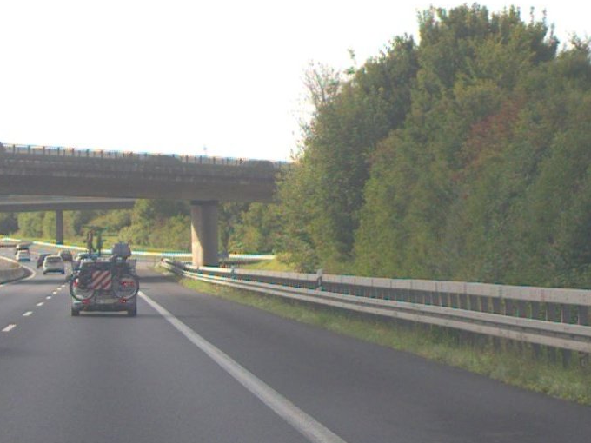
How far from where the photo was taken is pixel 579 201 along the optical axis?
61509mm

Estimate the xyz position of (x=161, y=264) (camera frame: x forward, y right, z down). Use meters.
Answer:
(78.52, -3.54, 1.14)

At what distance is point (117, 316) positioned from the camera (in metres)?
78.3

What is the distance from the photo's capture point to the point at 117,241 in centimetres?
7983

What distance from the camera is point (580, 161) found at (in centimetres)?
6315

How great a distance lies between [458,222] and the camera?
263ft

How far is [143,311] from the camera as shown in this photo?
78.1 meters

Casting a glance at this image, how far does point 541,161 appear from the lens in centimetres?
6806

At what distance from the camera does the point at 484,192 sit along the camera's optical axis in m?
80.0

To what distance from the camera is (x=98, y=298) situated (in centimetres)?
7883

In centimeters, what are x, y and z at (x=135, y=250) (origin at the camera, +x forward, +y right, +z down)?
(7980, -430, 77)
